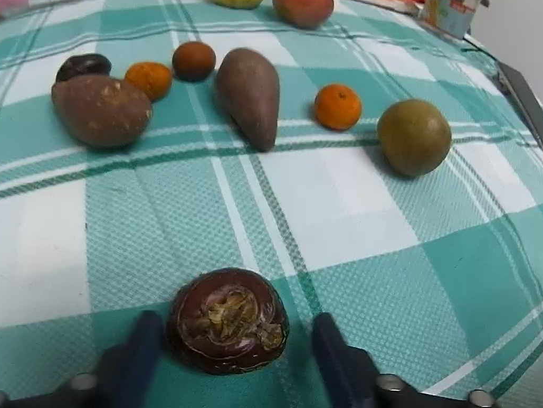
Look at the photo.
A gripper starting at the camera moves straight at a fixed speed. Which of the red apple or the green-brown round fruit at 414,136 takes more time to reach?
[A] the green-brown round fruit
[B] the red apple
B
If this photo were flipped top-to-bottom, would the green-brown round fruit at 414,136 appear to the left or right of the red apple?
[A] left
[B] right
B
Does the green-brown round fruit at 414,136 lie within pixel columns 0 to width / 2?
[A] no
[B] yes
A
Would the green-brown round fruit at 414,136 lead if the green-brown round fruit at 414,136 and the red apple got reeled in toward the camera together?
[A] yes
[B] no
A
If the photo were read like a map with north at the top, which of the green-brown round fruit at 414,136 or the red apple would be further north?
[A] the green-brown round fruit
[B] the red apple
B
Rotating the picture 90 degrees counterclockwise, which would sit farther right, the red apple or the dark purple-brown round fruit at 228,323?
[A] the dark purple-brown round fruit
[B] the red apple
A
